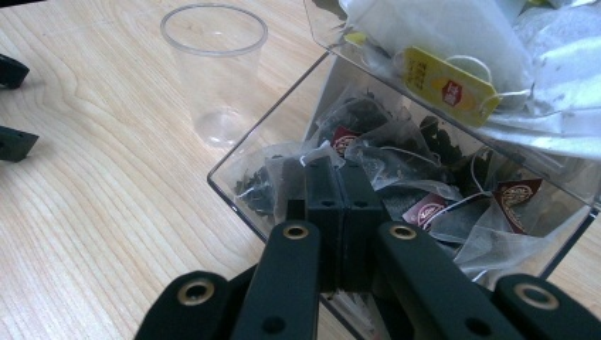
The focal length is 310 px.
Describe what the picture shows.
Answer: A black gripper reaches into a clear plastic container of tea bags on a light wood-grain table, with a clear plastic cup and more tea bags nearby.
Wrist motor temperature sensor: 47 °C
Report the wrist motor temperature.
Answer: 47 °C
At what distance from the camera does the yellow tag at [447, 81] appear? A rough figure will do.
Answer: Around 10 cm
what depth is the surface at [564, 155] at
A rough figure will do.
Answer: Around 9 cm
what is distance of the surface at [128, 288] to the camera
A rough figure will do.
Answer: Around 18 cm
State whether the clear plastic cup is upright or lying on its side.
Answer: Upright
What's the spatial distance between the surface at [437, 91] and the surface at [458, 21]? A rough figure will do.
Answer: Around 3 cm
